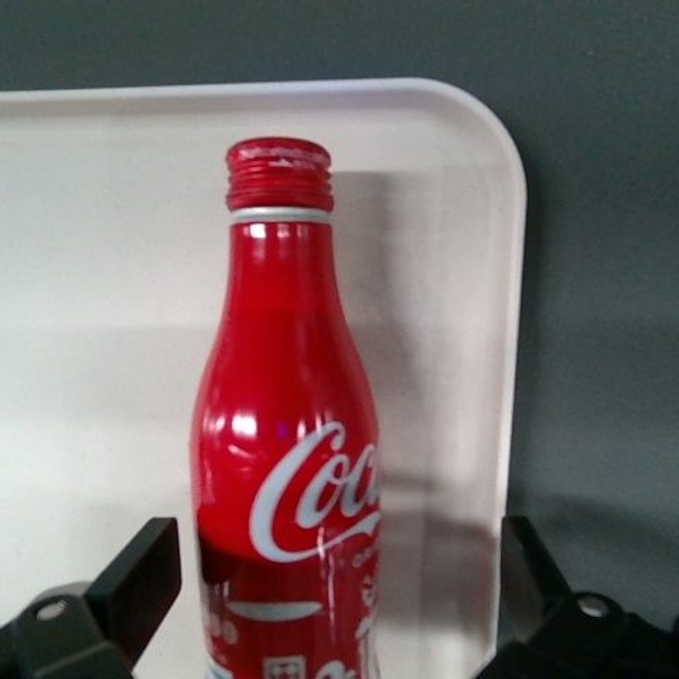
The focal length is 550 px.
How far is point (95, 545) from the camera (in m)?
0.205
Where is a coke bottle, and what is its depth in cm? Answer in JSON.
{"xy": [280, 426], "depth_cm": 12.9}
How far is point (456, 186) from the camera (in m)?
0.171
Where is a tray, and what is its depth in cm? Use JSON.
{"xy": [53, 283], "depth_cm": 20.0}
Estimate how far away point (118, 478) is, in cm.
20.1
